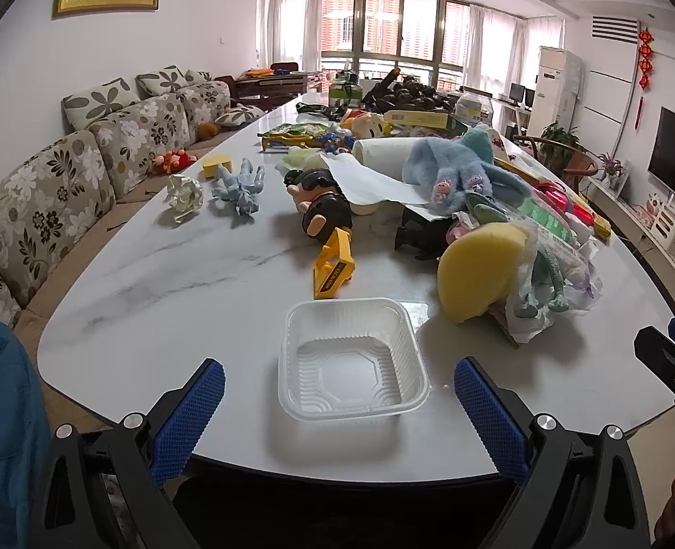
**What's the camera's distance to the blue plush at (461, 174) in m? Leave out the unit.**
0.222

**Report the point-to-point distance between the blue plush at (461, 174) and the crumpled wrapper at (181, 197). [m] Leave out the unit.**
0.285

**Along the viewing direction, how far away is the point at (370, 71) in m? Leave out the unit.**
3.673

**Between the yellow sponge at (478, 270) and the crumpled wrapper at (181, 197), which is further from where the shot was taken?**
crumpled wrapper

